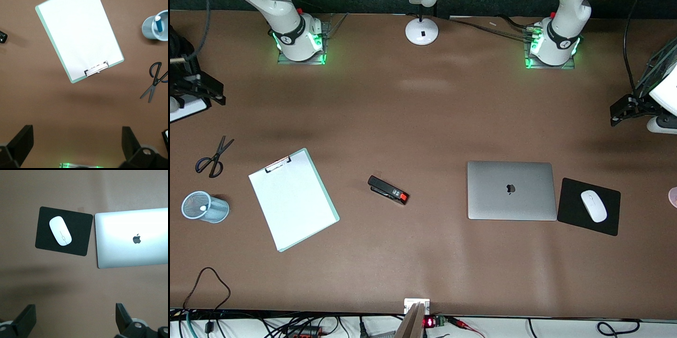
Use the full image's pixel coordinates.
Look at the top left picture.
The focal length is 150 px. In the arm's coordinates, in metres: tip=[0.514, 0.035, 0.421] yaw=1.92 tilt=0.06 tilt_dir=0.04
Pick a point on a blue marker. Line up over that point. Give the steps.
Blue marker: pixel (158, 23)
Spot straight below the gripper: (86, 71)
Error right in the picture ≈ 0.228 m
Error up in the picture ≈ 0.162 m
Picture right, in the arm's axes = (cos(yaw), sin(yaw)) = (cos(1.92), sin(1.92)) = (-0.342, 0.940)
Picture up, in the arm's axes = (-sin(yaw), cos(yaw)) = (-0.940, -0.342)
Move = error right × picture right + error up × picture up = 0.228 × (-0.342, 0.940) + 0.162 × (-0.940, -0.342) = (-0.230, 0.159) m
New position = tip + move = (0.514, 0.035) + (-0.230, 0.159) = (0.284, 0.194) m
Length of the move = √((-0.230)² + 0.159²) = 0.280 m
Lined up before the move (within 0.02 m)? 0.280 ≥ 0.02, so no
